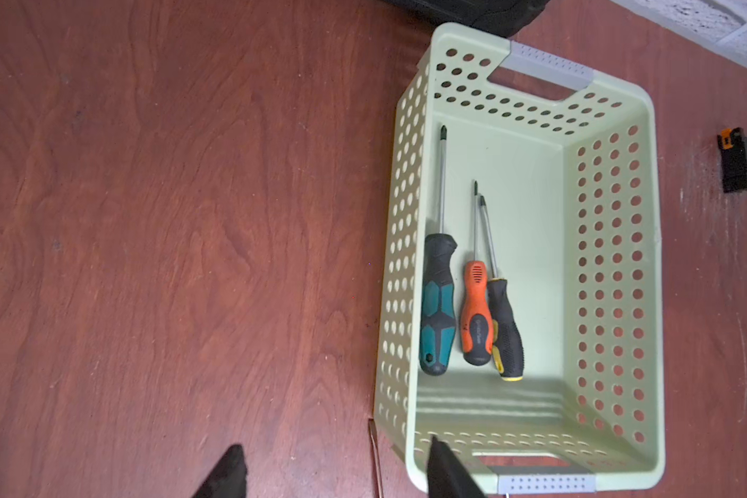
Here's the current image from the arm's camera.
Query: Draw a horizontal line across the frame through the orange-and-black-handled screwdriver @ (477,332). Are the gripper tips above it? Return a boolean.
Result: False.
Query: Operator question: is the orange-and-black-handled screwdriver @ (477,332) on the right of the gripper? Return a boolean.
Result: True
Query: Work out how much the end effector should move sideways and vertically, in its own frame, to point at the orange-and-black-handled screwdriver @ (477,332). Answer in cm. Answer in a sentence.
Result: You'd move 11.4 cm to the right and 11.0 cm down.
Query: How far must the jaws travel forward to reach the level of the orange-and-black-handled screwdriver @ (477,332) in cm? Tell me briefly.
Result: Approx. 17.7 cm.
